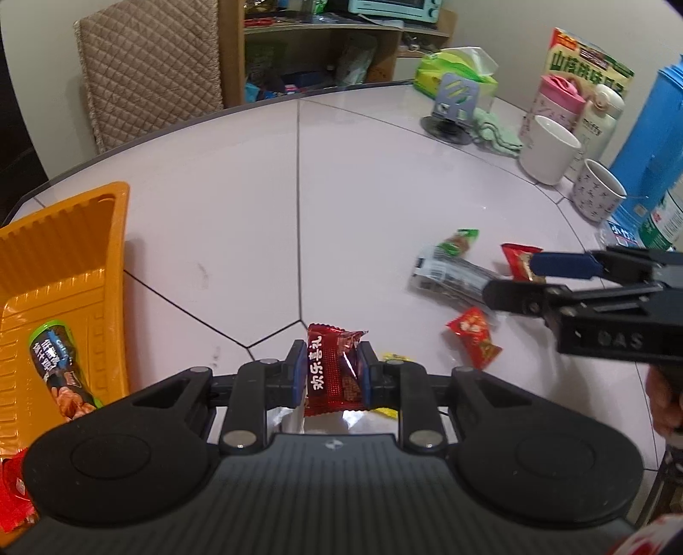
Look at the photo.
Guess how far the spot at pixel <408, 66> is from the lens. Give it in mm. Roughly 1038 mm from the viewpoint.
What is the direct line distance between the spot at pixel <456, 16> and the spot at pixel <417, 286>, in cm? About 132.5 cm apart.
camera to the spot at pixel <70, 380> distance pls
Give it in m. I'd say 0.151 m.
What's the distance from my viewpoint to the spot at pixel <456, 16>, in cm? It's 92.1 cm away.
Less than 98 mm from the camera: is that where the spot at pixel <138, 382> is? No
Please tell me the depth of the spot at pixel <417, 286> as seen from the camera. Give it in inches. The spot at pixel <417, 286> sits about 10.2 in away.
